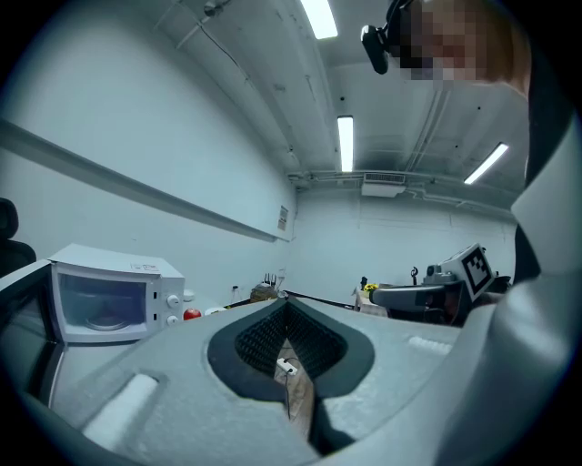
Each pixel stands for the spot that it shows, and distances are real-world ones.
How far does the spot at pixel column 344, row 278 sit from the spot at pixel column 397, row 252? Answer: 1.47 m.
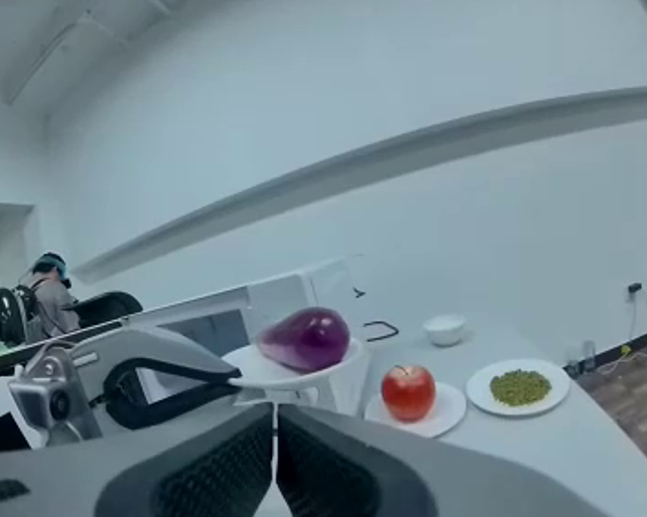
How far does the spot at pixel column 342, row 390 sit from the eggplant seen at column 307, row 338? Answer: 0.24 m.
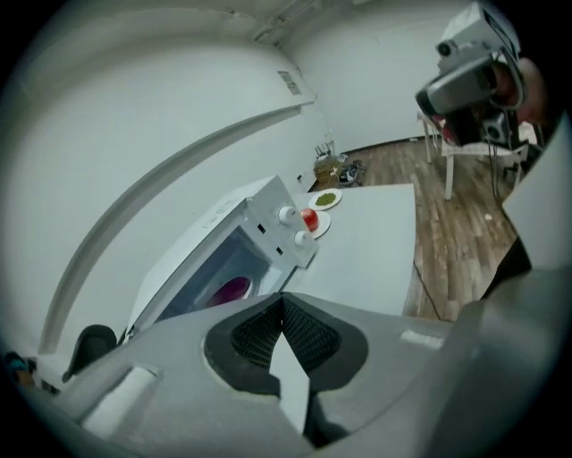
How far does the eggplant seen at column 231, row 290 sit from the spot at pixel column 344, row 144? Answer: 3.69 m.
